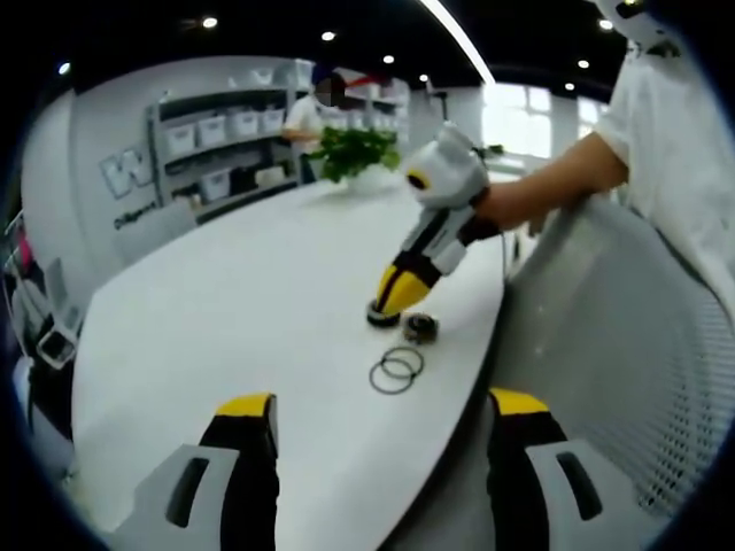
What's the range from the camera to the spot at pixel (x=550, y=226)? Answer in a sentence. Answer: In this image, the depth of the spot at pixel (x=550, y=226) is roughly 29.1 cm.
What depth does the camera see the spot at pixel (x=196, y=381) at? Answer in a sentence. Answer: The camera is separated from the spot at pixel (x=196, y=381) by 22.1 cm.
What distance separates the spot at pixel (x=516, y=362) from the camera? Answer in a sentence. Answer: The depth of the spot at pixel (x=516, y=362) is 23.1 cm.
